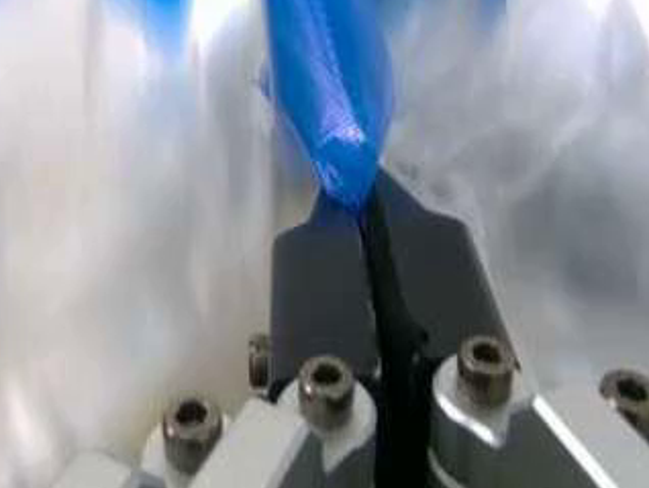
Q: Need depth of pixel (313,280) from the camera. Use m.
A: 0.109 m
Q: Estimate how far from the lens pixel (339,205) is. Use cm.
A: 12.6 cm
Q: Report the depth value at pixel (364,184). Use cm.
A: 12.6 cm
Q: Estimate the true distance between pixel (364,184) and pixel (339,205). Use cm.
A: 0.5 cm
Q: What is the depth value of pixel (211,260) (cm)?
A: 33.1 cm
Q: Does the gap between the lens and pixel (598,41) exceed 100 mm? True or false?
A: true
